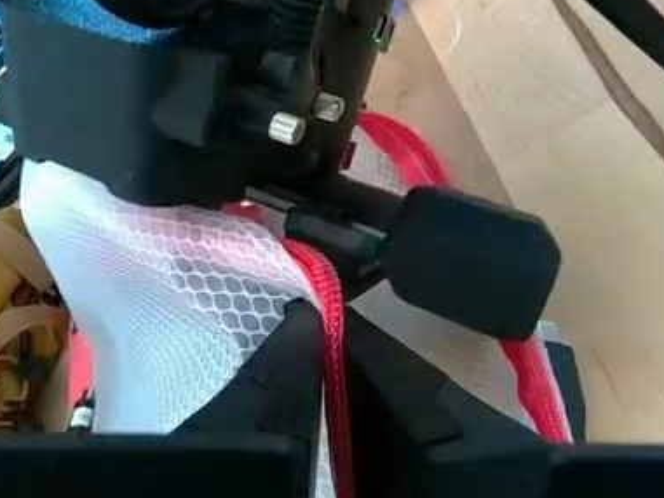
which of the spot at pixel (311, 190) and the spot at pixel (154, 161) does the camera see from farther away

the spot at pixel (311, 190)

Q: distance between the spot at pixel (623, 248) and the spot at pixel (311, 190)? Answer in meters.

0.100 metres

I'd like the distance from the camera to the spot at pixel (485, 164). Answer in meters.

0.226 metres

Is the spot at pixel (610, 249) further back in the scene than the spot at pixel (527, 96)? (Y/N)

N

